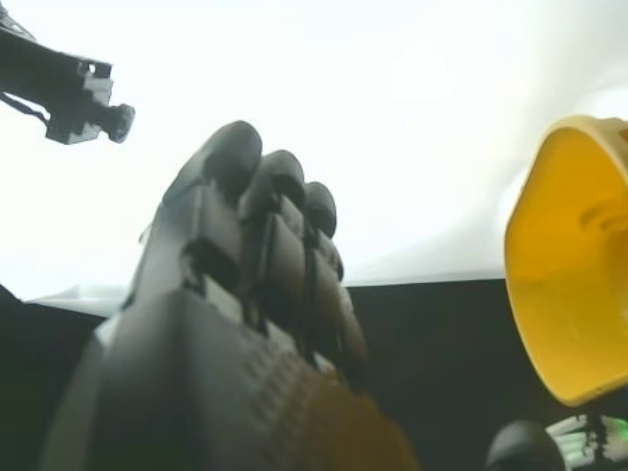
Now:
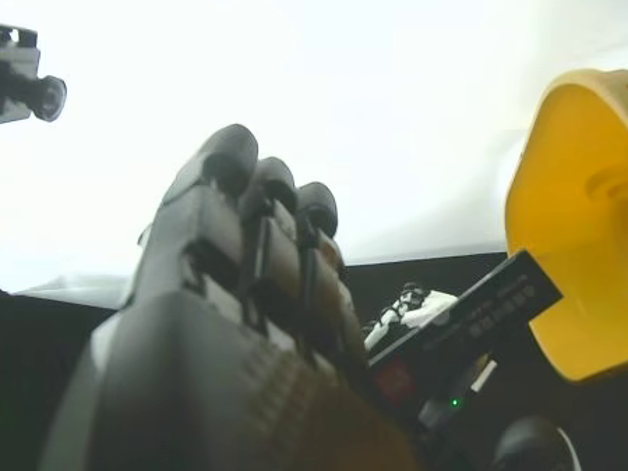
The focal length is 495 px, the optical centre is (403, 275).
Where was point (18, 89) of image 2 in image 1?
[96, 114]
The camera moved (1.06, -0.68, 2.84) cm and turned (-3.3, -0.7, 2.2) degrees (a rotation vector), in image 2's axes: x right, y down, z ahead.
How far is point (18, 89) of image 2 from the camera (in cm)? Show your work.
Match in image 1: (96, 114)
Lens distortion: too large to triangulate
Depth by eye ≈ 17.8 cm
